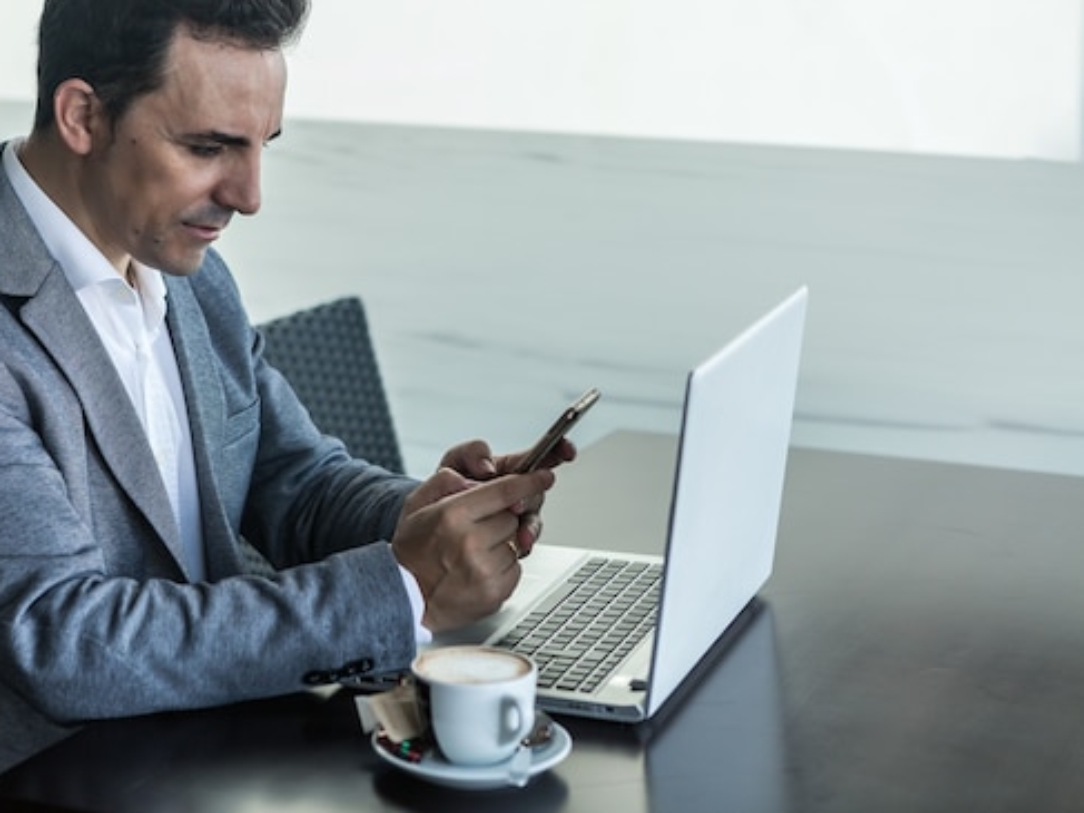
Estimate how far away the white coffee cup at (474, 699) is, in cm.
126.0
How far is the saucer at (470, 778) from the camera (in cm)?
126.3
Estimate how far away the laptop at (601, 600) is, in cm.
150.6
